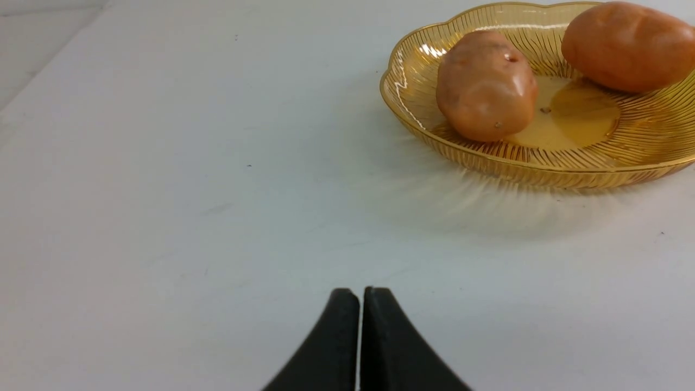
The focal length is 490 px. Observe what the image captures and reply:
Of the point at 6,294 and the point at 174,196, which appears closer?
the point at 6,294

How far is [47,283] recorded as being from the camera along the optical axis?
29.4 cm

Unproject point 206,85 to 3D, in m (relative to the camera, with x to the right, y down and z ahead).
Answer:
(-0.136, -0.110, 0.466)

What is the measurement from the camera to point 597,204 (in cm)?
31.0

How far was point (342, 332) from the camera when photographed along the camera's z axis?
91 millimetres

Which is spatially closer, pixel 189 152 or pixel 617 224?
pixel 617 224

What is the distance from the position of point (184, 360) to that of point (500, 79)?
250 millimetres

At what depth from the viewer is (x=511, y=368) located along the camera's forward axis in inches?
9.12

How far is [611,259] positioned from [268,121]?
272 mm

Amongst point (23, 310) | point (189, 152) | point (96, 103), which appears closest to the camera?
point (23, 310)

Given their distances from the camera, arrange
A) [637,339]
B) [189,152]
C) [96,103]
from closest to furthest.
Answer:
[637,339], [189,152], [96,103]

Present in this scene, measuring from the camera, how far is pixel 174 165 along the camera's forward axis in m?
0.373

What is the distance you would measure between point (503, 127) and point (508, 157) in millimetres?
23

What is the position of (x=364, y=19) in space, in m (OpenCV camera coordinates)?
(0.017, -0.207, 0.559)

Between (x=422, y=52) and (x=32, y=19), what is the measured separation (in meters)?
0.536

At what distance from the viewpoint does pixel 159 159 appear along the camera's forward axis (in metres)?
0.380

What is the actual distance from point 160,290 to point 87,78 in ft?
1.037

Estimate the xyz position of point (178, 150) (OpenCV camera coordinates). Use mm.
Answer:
(-135, -41, 389)

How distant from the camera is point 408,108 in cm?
37.3

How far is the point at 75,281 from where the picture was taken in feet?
0.963

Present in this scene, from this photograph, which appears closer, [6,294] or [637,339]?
[637,339]

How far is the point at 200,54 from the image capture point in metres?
0.519

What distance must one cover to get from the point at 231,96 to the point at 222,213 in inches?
6.24
